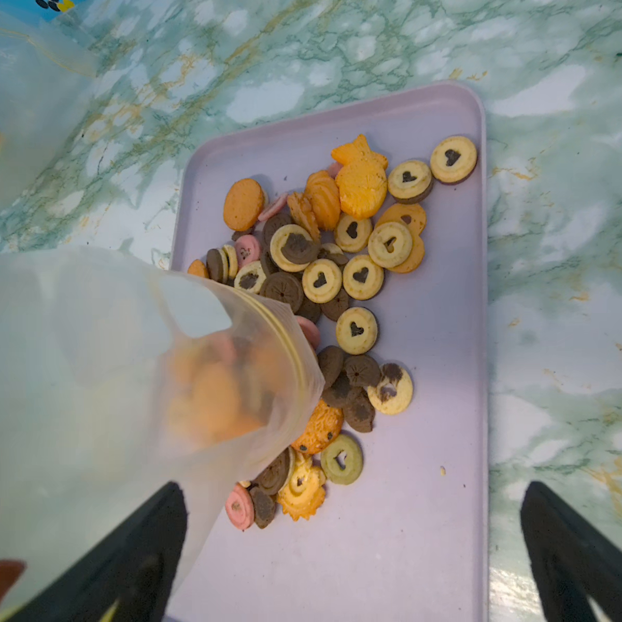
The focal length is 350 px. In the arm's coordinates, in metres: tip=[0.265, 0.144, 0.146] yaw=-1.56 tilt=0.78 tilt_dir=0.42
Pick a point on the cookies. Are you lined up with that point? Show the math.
Cookies: at (343, 259)
Where the gripper would land if lowered vertically: (422, 443)
Gap right in the picture ~ -0.051 m
Gap up in the picture ~ 0.117 m
Picture right, in the arm's axes = (cos(yaw), sin(yaw)) = (cos(-1.56), sin(-1.56)) = (0.011, -1.000)
Picture up, in the arm's axes = (-sin(yaw), cos(yaw)) = (1.000, 0.011)
Move = gap right * picture right + gap up * picture up = -0.051 * (0.011, -1.000) + 0.117 * (1.000, 0.011) = (0.116, 0.052) m
Target = tip + move = (0.265, 0.144) + (0.116, 0.052) = (0.381, 0.196) m
Distance to move = sqrt(0.116**2 + 0.052**2) = 0.127 m
Lined up (within 0.02 m)? 0.127 >= 0.02, so no
